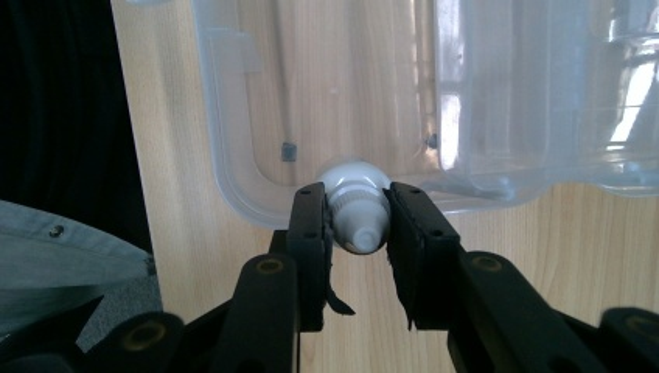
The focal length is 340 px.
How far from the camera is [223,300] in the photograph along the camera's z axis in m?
0.284

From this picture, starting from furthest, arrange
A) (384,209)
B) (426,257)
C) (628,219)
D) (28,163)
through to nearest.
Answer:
(628,219)
(28,163)
(384,209)
(426,257)

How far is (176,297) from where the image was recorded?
0.280 m

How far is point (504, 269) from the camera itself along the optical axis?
0.222 ft

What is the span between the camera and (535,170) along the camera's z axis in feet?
0.959

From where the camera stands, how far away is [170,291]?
27.9 cm

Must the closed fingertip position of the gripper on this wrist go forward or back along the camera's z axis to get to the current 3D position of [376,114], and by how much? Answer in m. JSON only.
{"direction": "forward", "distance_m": 0.158}

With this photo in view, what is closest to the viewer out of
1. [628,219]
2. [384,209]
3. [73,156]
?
[384,209]

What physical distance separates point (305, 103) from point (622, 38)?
0.270m

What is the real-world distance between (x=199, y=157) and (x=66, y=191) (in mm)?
121

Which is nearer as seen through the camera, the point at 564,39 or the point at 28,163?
the point at 28,163

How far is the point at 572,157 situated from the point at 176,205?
1.112ft

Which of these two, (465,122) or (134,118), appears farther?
(465,122)

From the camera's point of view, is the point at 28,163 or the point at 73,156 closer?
the point at 28,163

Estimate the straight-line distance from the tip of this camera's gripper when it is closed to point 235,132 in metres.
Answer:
0.178

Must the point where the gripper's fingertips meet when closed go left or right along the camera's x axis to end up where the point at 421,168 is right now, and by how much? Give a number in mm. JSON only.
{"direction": "right", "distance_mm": 70}

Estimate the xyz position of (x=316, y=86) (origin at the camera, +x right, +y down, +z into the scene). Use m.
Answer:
(-0.009, -0.079, 0.263)

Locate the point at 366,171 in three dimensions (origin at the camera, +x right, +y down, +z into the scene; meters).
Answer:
(0.013, -0.006, 0.117)

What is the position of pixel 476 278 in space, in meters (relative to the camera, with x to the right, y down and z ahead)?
(0.029, 0.018, 0.065)

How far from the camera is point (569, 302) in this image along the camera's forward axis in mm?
318

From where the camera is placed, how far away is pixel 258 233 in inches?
10.93

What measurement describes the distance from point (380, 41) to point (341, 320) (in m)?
0.237

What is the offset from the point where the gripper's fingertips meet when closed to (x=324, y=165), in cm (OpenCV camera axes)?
(-1.2, -2.6, 16.1)

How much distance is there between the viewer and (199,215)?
0.888 ft

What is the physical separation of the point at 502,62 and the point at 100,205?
1.224ft

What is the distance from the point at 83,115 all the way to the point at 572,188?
1.373 feet

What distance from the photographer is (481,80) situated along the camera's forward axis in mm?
275
